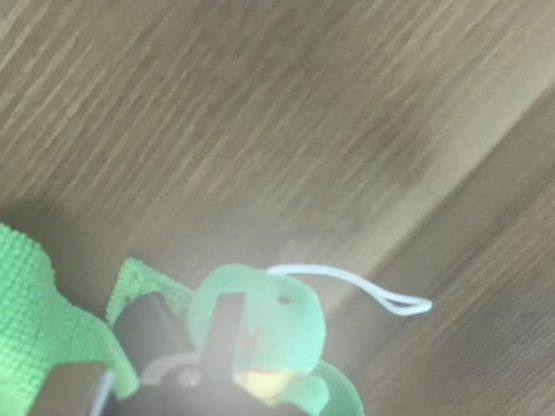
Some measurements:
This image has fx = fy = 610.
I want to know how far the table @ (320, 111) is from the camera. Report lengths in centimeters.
18.0
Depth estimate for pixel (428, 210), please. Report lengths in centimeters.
19.6
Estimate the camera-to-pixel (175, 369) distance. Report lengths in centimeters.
11.9
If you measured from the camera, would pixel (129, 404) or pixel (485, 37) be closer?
pixel (129, 404)
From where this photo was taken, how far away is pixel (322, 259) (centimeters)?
19.7
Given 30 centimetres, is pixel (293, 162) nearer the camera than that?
Yes
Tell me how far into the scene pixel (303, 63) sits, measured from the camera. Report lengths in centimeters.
17.5
